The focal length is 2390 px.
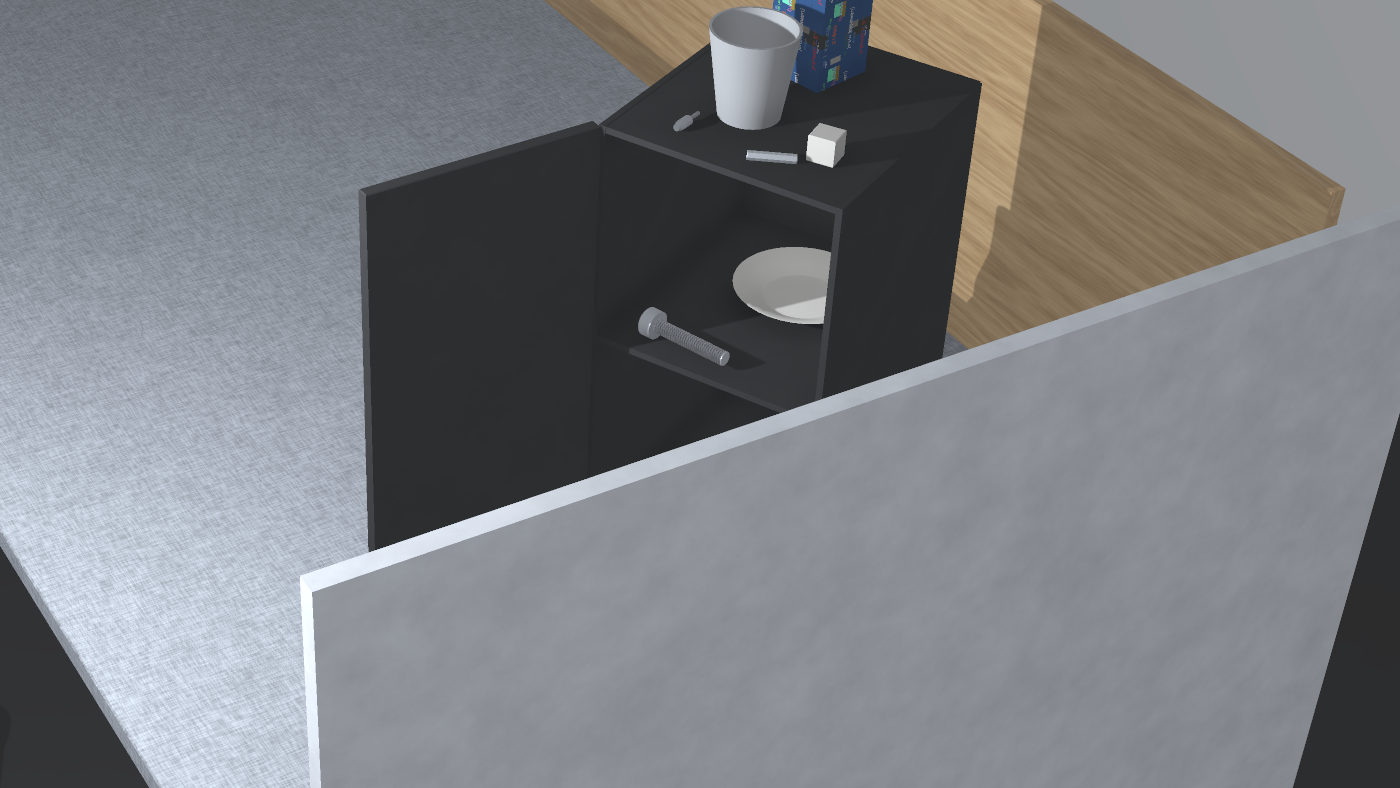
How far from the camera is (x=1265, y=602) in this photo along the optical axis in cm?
239.6

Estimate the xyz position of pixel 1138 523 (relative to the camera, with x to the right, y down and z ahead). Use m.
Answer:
(0.402, 0.119, 2.192)

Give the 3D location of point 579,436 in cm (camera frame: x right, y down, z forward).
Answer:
(-12.7, 4.5, 251.9)

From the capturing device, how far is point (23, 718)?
3610 millimetres

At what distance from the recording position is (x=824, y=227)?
8.600 feet

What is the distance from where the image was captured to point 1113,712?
234.6 centimetres

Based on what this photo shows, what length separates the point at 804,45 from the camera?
2.374m

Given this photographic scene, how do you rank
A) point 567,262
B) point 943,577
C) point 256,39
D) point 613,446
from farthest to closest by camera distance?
1. point 256,39
2. point 613,446
3. point 567,262
4. point 943,577

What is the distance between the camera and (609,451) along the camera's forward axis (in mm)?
2578

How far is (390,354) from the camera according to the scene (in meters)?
2.299

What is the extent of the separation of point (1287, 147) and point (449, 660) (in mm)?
3596

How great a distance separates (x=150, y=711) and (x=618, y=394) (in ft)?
1.927

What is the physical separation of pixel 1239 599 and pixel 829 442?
66.6 cm

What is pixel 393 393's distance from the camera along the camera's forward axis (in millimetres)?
2328

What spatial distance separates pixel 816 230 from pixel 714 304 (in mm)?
185

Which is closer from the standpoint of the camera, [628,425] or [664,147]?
[664,147]

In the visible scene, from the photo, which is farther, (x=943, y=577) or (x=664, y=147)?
(x=664, y=147)
